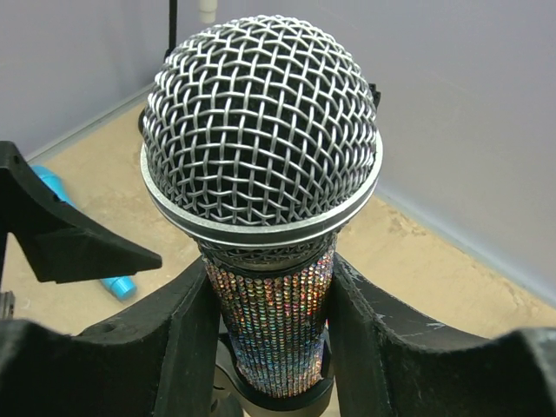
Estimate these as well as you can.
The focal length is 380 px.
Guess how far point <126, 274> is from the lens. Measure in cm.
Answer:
26.0 cm, roughly.
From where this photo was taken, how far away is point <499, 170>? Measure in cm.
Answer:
58.4 cm, roughly.
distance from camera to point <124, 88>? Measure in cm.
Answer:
I'd estimate 74.2 cm.
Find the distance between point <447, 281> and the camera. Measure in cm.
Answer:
Roughly 62.9 cm.
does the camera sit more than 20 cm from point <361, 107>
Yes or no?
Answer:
no
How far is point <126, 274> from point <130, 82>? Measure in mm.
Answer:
Just about 603 mm.
